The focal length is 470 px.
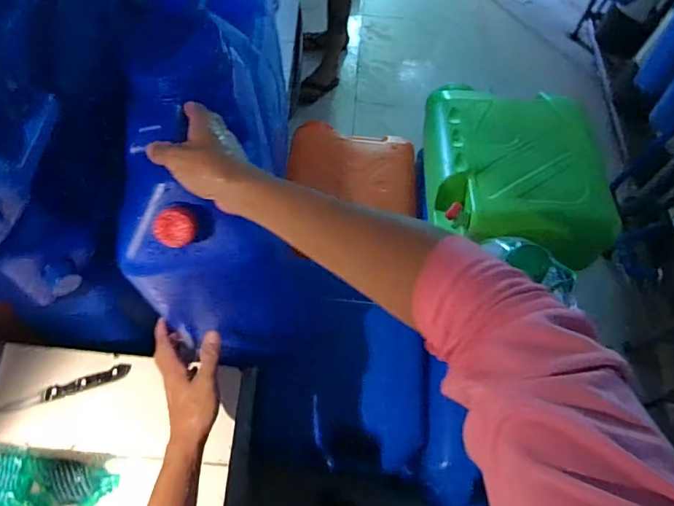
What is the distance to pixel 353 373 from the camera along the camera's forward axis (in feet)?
3.007

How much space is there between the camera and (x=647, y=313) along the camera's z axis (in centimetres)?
158.1

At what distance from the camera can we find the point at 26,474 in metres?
0.882

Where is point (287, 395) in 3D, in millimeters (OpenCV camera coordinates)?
(-94, 268, 883)

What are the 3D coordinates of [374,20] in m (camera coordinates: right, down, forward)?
(0.175, -1.125, 2.303)

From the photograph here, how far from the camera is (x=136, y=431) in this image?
632 millimetres

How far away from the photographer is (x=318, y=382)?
0.897m

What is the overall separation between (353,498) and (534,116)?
871 mm

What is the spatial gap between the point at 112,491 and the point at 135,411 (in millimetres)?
391

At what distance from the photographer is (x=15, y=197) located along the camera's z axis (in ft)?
1.407

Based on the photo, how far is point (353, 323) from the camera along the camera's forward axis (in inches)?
35.37

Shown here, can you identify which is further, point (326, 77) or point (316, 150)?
point (326, 77)

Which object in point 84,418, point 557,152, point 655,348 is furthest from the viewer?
point 655,348

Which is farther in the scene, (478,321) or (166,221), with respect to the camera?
(166,221)

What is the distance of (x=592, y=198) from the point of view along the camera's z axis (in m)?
0.936

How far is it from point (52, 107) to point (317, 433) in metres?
0.698

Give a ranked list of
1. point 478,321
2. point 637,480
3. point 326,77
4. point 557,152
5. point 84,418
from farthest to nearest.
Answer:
1. point 326,77
2. point 557,152
3. point 84,418
4. point 478,321
5. point 637,480

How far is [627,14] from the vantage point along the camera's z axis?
6.737 ft

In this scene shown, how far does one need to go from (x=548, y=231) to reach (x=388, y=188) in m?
0.385

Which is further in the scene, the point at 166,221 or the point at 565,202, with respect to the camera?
the point at 565,202

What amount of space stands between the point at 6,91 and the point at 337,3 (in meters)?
1.714

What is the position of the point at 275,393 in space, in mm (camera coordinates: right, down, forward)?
(-115, 262, 874)

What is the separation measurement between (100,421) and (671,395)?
61.15 inches
